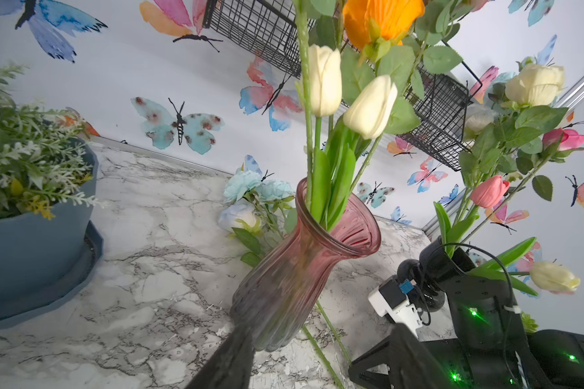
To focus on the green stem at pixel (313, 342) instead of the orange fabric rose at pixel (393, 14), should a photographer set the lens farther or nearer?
farther
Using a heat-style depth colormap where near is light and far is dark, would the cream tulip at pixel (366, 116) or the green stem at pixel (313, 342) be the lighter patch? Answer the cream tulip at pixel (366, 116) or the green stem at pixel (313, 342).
the cream tulip
